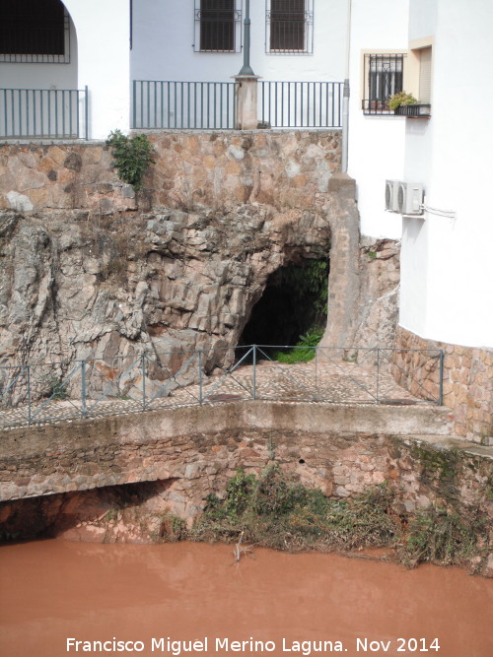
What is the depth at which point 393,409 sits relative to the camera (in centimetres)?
1681

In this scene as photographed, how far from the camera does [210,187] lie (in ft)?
66.6

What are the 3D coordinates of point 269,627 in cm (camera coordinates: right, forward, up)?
(30, 1502, -390)

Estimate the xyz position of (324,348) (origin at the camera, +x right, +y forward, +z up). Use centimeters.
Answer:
(129, 1903, -33)

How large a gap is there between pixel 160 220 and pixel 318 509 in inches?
228

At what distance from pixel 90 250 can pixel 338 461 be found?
5.46 metres

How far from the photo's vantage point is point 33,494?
16172 mm

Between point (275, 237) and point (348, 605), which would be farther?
point (275, 237)

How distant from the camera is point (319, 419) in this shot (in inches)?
675

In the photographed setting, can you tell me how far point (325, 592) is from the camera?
1587 cm

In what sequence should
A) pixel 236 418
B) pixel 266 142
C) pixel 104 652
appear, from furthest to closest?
pixel 266 142
pixel 236 418
pixel 104 652

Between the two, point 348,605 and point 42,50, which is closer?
point 348,605

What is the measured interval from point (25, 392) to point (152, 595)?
3.96 meters

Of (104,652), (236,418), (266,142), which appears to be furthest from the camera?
(266,142)

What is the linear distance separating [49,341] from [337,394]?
464 cm

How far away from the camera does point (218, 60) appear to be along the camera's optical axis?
2225 cm

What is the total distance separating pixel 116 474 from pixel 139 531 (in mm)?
1054

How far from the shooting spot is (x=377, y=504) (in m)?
16.9

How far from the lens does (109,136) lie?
2008 centimetres

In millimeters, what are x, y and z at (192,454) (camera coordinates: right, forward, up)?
(-798, 17141, -1875)

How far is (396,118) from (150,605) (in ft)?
30.2

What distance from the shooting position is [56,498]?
1708cm
